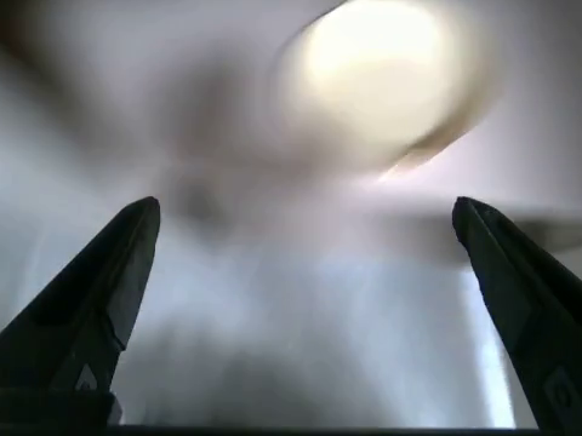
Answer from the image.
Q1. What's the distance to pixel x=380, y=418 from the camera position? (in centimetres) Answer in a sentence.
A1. I'd say 63.3 cm.

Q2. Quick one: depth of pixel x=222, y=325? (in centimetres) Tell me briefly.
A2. 70.4 cm or so.

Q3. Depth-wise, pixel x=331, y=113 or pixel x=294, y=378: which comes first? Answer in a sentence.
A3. That would be pixel x=331, y=113.

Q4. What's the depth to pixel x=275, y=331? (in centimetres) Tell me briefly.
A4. Roughly 68.7 cm from the viewpoint.

